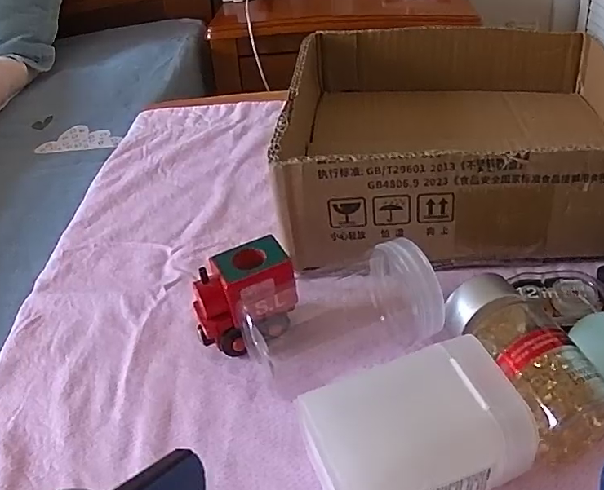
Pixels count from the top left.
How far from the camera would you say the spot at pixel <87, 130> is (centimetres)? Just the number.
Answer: 76.7
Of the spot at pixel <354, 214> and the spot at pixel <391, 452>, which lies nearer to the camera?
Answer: spot at pixel <391, 452>
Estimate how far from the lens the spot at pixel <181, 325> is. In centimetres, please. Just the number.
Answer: 33.4
